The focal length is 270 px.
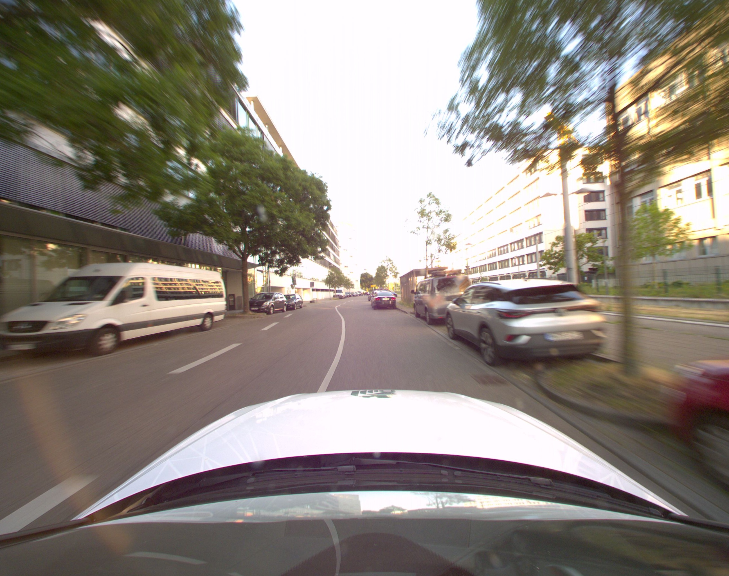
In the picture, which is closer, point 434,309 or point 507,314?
point 507,314

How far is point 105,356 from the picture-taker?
22.7ft

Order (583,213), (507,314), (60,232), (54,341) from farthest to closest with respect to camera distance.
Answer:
(583,213)
(60,232)
(54,341)
(507,314)

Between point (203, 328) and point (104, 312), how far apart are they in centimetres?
431

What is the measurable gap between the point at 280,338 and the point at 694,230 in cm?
3371

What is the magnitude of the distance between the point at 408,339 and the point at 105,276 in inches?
350

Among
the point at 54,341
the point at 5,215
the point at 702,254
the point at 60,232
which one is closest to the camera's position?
the point at 54,341

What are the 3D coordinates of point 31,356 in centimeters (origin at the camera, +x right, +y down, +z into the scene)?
(-855, 174, 689)

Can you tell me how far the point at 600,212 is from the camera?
4629cm

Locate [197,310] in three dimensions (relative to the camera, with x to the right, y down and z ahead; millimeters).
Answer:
(-6820, 958, 10776)

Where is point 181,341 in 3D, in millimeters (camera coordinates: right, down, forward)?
(-6339, 1829, 9214)

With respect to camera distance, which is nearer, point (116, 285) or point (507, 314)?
point (507, 314)

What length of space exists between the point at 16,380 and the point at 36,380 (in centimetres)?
42

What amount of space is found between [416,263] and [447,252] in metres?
1.92

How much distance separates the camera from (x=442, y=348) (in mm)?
6880

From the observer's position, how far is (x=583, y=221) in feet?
151

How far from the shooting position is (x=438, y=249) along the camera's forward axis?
1759 centimetres

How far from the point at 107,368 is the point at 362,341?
5811 millimetres

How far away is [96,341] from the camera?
6.87 m

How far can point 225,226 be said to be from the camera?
12661mm

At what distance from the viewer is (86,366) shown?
5.91m

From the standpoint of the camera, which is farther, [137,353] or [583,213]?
[583,213]

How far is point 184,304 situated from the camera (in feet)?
32.9
